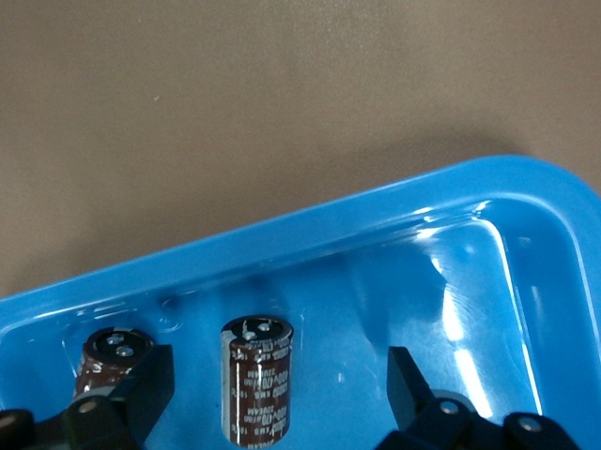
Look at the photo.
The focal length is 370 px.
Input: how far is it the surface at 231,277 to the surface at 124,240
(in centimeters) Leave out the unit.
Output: 5.6
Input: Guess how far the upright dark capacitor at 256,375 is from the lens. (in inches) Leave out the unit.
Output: 5.4
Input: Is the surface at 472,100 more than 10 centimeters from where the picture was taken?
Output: yes
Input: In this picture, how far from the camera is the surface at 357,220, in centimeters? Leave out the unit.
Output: 12.2
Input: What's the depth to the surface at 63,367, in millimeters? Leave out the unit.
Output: 182
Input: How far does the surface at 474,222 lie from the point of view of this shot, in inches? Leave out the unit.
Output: 5.7
